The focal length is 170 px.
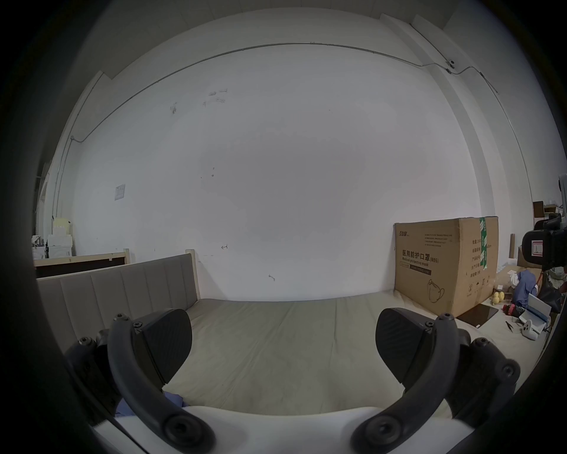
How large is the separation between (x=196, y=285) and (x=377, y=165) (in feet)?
5.386

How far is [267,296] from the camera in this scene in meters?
1.117

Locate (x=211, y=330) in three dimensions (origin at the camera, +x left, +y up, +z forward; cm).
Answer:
(36.4, -51.4, 68.3)

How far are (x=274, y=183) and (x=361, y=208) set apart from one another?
631mm

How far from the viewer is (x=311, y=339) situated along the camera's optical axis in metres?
0.616

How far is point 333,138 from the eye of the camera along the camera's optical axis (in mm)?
1106

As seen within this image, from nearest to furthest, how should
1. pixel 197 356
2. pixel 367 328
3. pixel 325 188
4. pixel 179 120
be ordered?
pixel 197 356
pixel 367 328
pixel 325 188
pixel 179 120

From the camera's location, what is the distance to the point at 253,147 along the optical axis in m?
1.154

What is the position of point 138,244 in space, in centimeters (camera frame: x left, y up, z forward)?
(140.1, -16.0, 120.7)

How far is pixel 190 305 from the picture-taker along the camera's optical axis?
969 mm

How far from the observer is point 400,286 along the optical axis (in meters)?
0.977

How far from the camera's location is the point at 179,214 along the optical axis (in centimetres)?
118.2

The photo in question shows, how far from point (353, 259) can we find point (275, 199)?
0.681 m

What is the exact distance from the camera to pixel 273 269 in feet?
3.670

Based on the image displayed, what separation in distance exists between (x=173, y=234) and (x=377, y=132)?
1.850m

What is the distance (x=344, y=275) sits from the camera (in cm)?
108.1

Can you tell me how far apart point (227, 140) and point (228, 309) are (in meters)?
1.242

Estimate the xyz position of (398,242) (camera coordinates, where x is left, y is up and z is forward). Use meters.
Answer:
(-0.829, -0.110, 1.026)

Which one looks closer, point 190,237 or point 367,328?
point 367,328

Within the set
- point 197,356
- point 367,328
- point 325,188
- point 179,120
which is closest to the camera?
point 197,356

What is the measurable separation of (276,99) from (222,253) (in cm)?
133.8

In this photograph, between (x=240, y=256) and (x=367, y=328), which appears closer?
(x=367, y=328)
